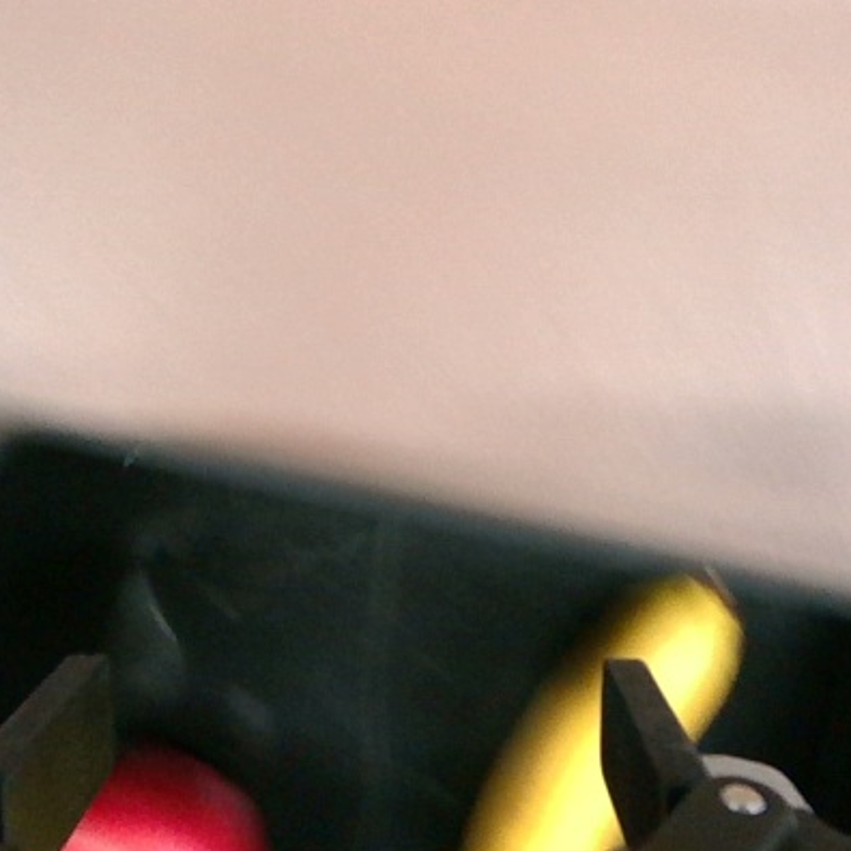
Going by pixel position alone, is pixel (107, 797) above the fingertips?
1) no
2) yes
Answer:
1
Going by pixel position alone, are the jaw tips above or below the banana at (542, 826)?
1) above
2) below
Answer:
1
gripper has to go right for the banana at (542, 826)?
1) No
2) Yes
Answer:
2
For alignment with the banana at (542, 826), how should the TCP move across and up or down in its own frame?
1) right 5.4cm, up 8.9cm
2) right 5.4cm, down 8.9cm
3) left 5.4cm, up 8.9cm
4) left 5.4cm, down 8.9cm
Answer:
2
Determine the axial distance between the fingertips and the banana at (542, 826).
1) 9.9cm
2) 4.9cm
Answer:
1
